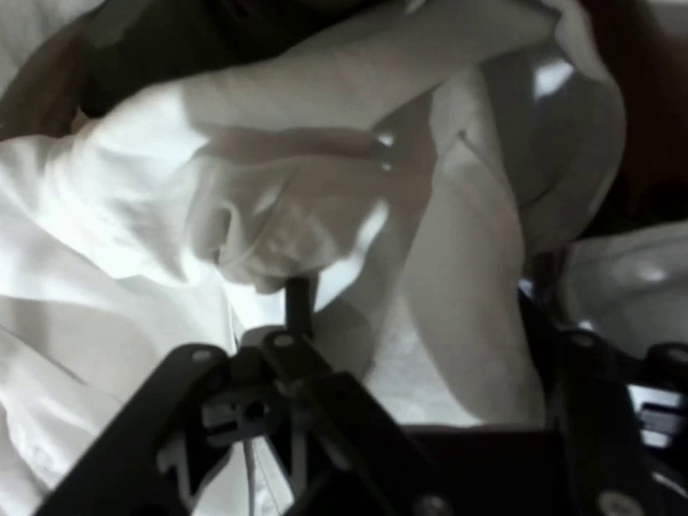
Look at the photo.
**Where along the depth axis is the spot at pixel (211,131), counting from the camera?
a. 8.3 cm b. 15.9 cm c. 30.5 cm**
b.

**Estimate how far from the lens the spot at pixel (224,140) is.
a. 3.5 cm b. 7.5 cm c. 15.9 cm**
c.

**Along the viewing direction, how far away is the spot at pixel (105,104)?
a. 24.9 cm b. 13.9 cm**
a.

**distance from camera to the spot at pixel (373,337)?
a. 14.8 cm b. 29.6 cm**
a.

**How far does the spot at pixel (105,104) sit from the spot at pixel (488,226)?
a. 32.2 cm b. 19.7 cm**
b.

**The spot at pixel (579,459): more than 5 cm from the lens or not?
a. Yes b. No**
a.

